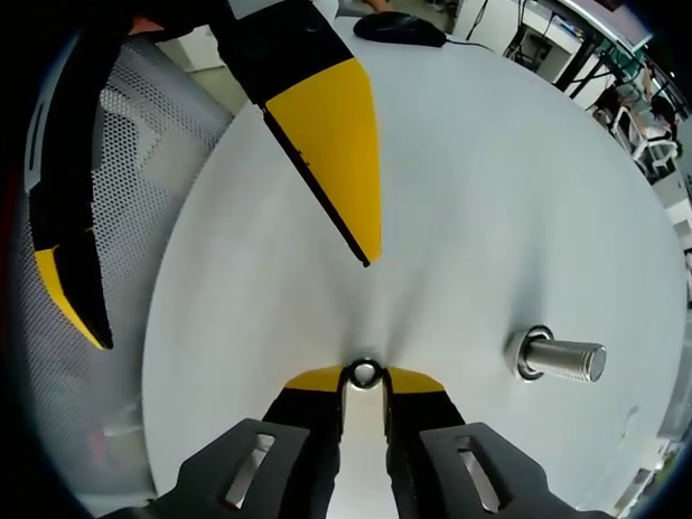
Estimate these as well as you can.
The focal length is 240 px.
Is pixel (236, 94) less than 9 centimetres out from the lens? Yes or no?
No
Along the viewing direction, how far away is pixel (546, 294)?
The camera is 12.0 centimetres from pixel (546, 294).
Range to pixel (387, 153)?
Estimated at 14.5 centimetres.
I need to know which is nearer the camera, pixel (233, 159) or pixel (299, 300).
Going with pixel (299, 300).
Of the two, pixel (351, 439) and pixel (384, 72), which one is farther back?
Pixel (384, 72), it's more distant.
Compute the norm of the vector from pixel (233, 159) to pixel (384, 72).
My estimate is 15.4 centimetres.
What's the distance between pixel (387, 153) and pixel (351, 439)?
Somewhere around 18.0 centimetres.
